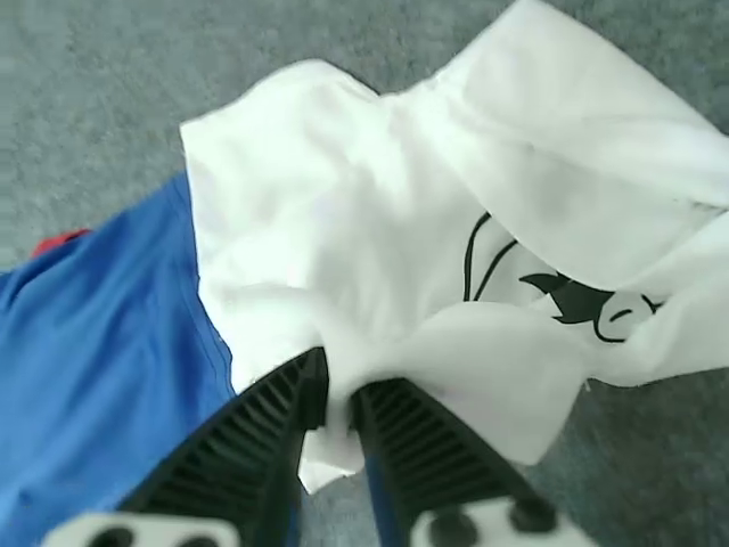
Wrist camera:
How long would a straight line from the surface at (547, 251) to the surface at (684, 148) be?
=> ~7.0 cm
Report the depth value at the surface at (547, 251).
=> ~23.4 cm
How do the surface at (644, 193) and the surface at (49, 166) compare, which is closer to the camera?
=> The surface at (644, 193)
What distance is the surface at (169, 353) from the camera at?
=> ~26.1 cm
In this picture, how far from the camera is the surface at (92, 417)?
=> ~26.2 cm
